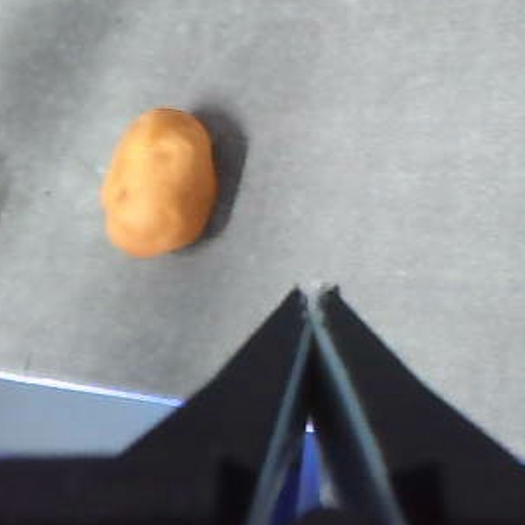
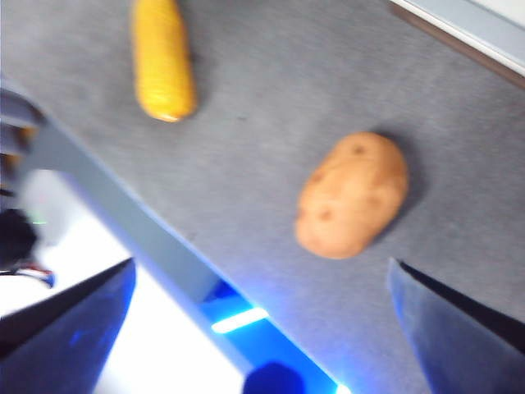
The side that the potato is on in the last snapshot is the right.
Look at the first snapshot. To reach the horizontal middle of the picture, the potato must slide right.
